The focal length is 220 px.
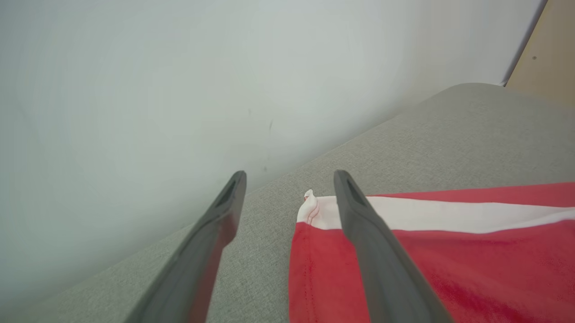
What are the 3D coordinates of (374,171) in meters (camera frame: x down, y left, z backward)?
(-0.001, -0.111, -0.282)

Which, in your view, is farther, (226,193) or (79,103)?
(79,103)

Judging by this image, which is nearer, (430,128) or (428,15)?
(430,128)

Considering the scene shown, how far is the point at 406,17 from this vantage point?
0.441 metres

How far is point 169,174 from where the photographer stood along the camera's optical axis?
0.344m

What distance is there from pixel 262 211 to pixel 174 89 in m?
0.202

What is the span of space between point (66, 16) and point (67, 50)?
3.3 centimetres

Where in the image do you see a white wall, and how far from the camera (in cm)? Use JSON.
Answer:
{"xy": [134, 90], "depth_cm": 26.4}

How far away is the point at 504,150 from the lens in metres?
0.292

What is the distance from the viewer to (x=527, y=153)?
0.284 meters

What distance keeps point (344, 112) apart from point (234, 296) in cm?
42.8

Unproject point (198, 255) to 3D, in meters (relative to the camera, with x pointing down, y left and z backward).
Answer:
(0.026, 0.028, -0.067)

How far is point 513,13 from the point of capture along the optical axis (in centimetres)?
67.9

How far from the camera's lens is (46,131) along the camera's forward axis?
0.773 ft

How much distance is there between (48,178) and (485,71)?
3.974 feet

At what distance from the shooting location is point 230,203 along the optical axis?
87 mm

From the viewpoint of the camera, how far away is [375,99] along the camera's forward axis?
52.1 centimetres

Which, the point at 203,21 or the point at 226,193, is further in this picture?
the point at 203,21
